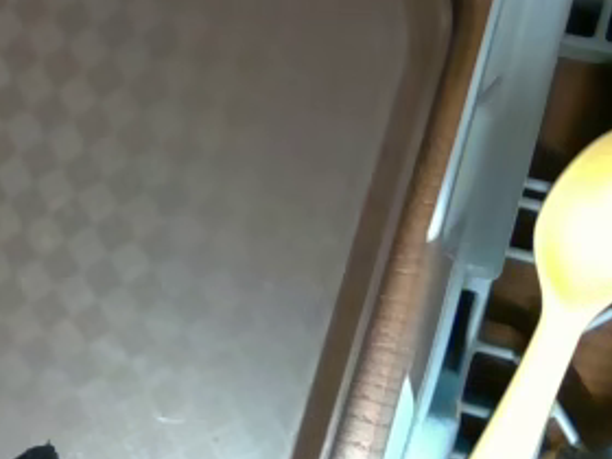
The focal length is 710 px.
The distance between the lens and the surface at 5,243 is 27 cm.
The distance between the lens and the surface at 95,422 is 26 cm.
The distance between the lens and the surface at 473,16 is 24 cm.
The distance between the lens and the surface at 9,55 is 26 cm.
The distance between the lens and the surface at 315,40 is 24 cm.
